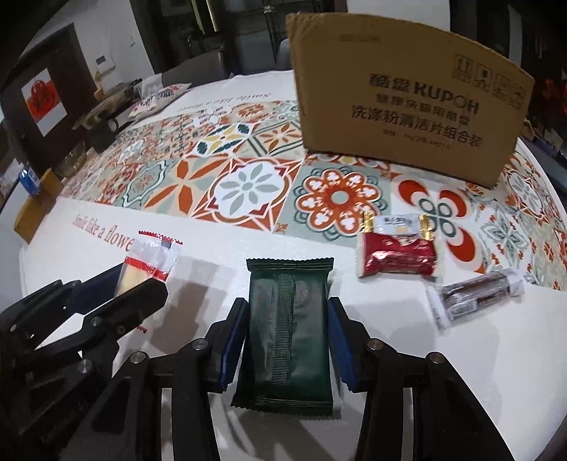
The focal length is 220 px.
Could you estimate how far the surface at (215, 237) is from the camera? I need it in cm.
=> 18.3 cm
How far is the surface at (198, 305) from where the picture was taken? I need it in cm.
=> 15.0 cm
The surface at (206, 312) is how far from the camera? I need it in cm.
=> 14.6 cm
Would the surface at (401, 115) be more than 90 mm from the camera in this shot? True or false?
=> true
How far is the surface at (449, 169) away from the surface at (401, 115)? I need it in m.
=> 0.082 m
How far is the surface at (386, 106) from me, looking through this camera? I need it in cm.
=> 15.0 cm
